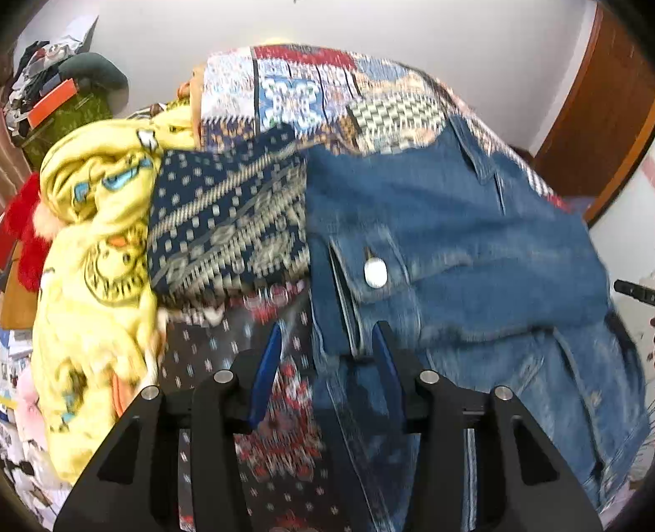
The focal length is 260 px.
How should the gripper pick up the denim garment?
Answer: Pinch a thick fold of the fabric away from the metal button and lift slowly so the rest of the pile doesn't topple.
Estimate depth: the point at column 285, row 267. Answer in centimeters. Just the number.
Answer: 22.1
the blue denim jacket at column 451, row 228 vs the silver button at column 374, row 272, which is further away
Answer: blue denim jacket
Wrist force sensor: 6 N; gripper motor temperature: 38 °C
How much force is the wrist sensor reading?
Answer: 6 N
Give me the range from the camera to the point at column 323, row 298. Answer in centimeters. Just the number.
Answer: 20.2
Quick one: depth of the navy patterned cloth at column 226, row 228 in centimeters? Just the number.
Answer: 24.7
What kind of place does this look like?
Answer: A cluttered room indoors
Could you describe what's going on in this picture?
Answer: A black two-jawed gripper is reaching toward a big heap of clothes and fabrics, including blue denim, a bright yellow printed cloth and several patterned textiles. More clutter is piled up on the left, with a pale wall behind and a brown door at the upper right.
